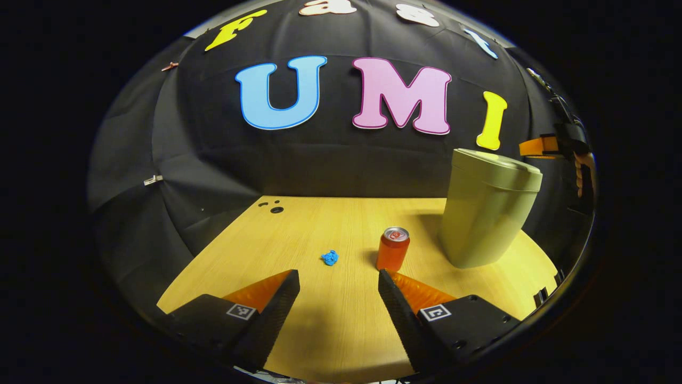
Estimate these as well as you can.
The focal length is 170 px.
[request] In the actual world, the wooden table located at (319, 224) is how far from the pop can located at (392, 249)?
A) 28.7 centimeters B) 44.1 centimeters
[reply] A
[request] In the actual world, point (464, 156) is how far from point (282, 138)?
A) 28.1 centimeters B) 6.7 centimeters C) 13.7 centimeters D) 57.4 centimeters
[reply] D
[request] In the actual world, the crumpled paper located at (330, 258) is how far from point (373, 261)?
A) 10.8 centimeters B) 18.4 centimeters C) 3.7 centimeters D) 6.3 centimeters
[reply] A
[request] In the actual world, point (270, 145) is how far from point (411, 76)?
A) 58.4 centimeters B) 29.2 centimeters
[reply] A
